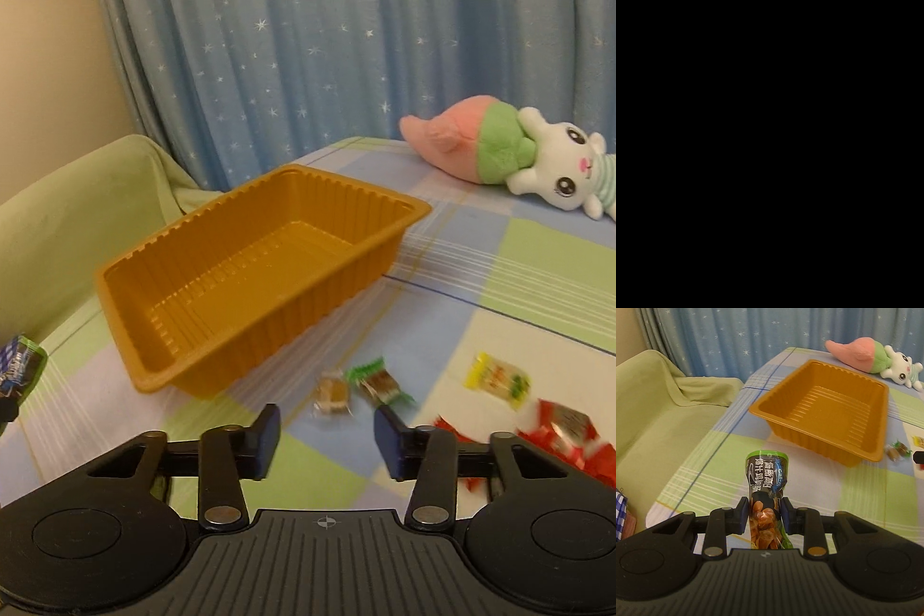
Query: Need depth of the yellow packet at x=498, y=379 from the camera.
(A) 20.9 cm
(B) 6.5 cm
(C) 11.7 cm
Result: (A) 20.9 cm
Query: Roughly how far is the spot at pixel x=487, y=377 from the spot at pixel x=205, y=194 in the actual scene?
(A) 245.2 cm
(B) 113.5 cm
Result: (B) 113.5 cm
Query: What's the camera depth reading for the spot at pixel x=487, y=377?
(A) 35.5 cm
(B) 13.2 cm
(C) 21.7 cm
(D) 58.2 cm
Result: (C) 21.7 cm
